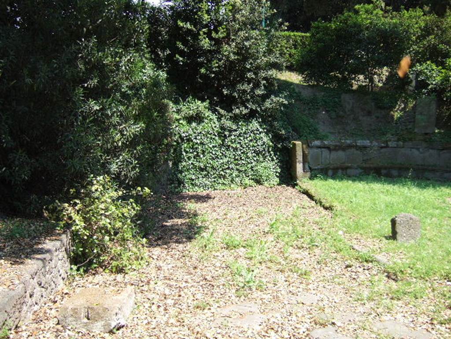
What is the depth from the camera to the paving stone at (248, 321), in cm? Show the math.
Edges: (229, 323), (264, 319)
True size parallel to the image plane ≈ 35.5 cm
Apparent size = √((264 − 229)² + (323 − 319)²) = 35 px
Focal length ≈ 400 px
Distance from the camera = focal length × true size ÷ apparent size = 400 × 35.5 ÷ 35 = 405.7 cm
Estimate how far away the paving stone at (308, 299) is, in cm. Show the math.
Edges: (297, 296), (317, 301)
True size parallel to the image plane ≈ 23.7 cm
Apparent size = √((317 − 297)² + (301 − 296)²) = 21 px
Distance from the camera = focal length × true size ÷ apparent size = 400 × 23.7 ÷ 21 = 451.4 cm
